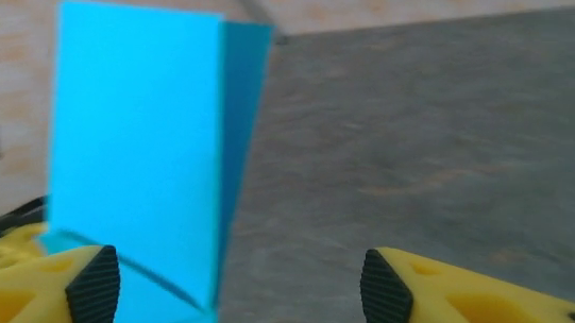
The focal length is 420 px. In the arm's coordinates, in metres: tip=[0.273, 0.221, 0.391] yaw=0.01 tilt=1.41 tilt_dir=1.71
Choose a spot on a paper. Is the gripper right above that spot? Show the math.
Paper: pixel (134, 145)
Where the gripper would land: below the image
Offset right in the image: about -0.041 m
Offset up in the image: about 0.058 m
Image right, in the arm's axes = (cos(yaw), sin(yaw)) = (cos(0.01), sin(0.01)) = (1.000, 0.010)
Image up, in the arm's axes = (-sin(yaw), cos(yaw)) = (-0.010, 1.000)
Move = offset right * image right + offset up * image up = -0.041 * (1.000, 0.010) + 0.058 * (-0.010, 1.000) = (-0.042, 0.058) m
New position = tip + move = (0.273, 0.221) + (-0.042, 0.058) = (0.231, 0.279) m
Distance to move = sqrt((-0.042)^2 + 0.058^2) = 0.072 m
Lined up (within 0.02 m)? 0.072 >= 0.02, so no
